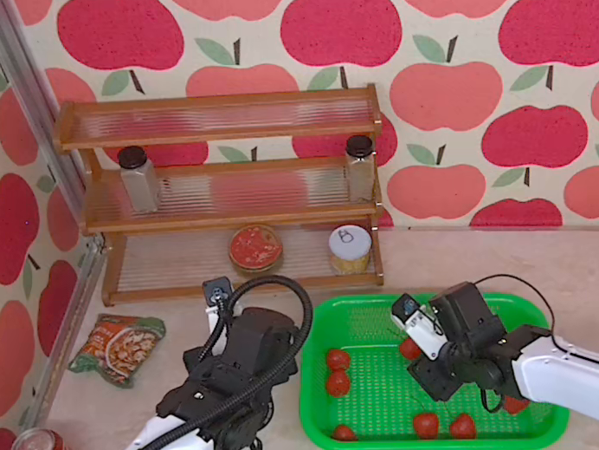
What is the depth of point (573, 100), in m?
1.075
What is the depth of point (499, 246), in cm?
122.0
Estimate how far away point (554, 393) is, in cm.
65.3
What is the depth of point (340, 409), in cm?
98.9
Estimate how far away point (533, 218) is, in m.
1.251
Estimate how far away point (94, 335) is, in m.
1.049
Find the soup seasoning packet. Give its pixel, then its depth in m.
(119, 347), 1.042 m
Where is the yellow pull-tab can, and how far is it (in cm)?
(351, 246), 112.5 cm
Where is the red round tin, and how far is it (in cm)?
(254, 251), 114.0 cm
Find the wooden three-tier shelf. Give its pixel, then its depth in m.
(230, 192), 1.184 m
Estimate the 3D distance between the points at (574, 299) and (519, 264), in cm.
11.6
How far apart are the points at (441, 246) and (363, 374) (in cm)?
32.6
